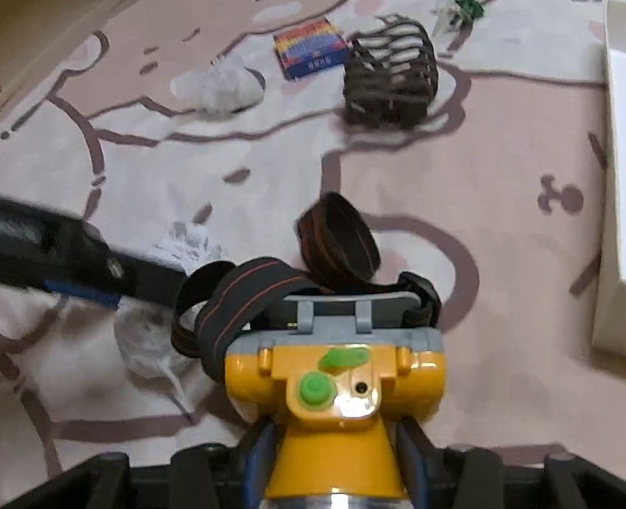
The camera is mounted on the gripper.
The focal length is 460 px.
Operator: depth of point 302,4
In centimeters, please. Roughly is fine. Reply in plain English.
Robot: The distance from the camera to point 302,4 is 51 cm.
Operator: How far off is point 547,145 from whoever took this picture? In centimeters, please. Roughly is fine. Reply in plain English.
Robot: From the viewpoint of this photo, point 547,145 is 26 cm away.
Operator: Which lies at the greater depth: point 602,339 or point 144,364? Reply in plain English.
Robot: Between point 144,364 and point 602,339, the one that lies farther from the camera is point 144,364.
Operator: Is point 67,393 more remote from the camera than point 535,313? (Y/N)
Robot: Y.
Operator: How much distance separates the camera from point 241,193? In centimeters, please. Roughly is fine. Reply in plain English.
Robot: From where the picture was taken, point 241,193 is about 30 cm away.
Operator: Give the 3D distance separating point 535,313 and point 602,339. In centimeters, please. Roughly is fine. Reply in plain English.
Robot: Straight-line distance, point 535,313 to point 602,339: 3 cm.
